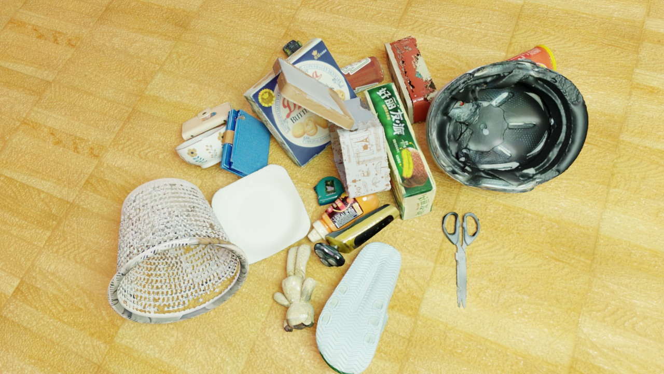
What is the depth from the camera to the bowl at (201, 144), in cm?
97.7
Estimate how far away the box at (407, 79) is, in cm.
97.8
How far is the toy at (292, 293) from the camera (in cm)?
85.0
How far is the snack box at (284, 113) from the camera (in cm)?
94.3
